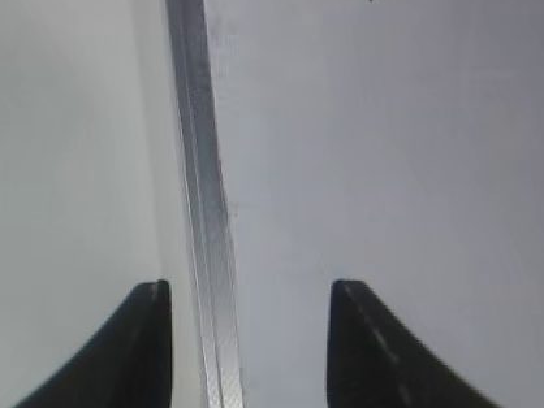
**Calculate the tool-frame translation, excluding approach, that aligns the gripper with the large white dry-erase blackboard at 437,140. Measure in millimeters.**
It's 97 millimeters to the right and 33 millimeters down.

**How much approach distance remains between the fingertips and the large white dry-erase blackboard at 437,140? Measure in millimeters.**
About 210 millimeters along the axis.

